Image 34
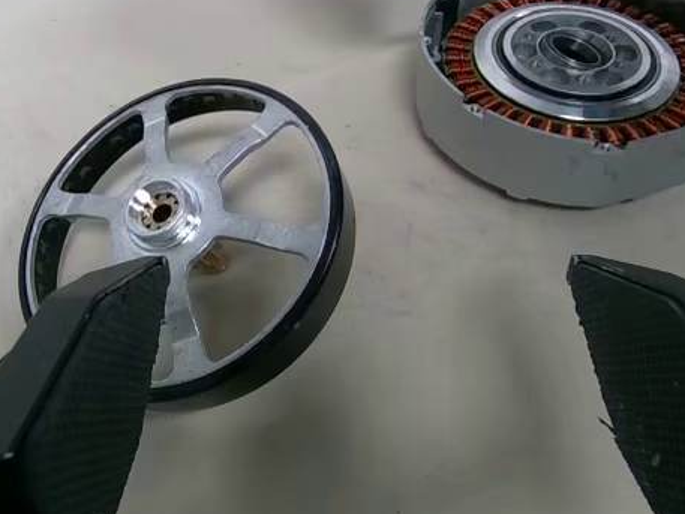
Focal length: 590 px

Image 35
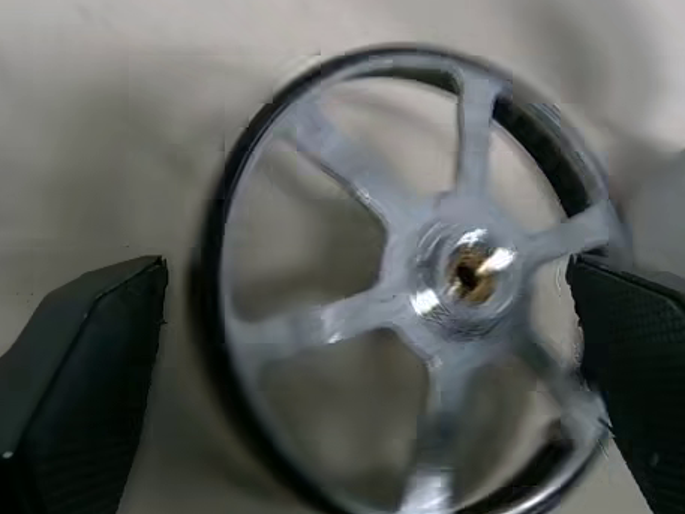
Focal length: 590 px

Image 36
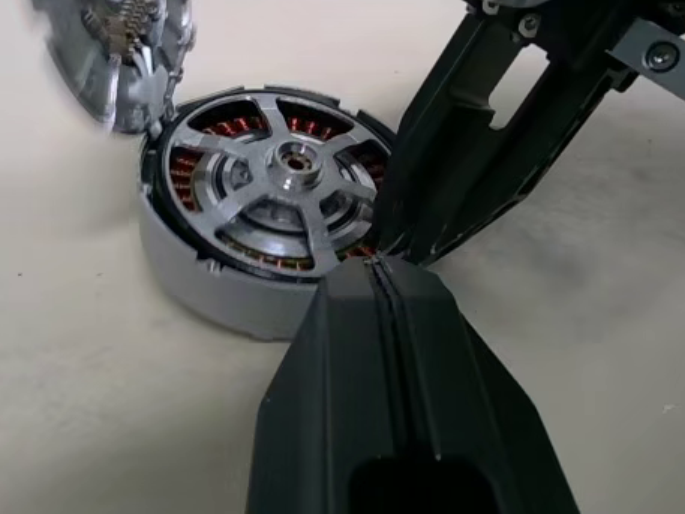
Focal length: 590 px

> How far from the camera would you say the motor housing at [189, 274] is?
158 millimeters
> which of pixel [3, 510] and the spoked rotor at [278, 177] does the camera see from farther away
the spoked rotor at [278, 177]
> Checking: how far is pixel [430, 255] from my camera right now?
159 millimeters
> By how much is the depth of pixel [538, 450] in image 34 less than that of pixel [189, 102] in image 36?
68 millimeters
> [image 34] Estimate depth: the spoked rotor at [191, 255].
127 millimeters
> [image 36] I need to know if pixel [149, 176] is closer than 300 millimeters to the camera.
yep
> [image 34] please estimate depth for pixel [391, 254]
154 millimeters
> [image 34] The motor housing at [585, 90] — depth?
157 millimeters
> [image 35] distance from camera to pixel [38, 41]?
114 millimeters
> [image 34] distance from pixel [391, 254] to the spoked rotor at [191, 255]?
52 millimeters
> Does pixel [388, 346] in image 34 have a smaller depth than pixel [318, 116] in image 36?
yep
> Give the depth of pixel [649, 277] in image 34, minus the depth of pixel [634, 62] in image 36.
-38 millimeters
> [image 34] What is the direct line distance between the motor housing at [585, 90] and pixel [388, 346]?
87 millimeters
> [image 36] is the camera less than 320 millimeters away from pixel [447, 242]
yep
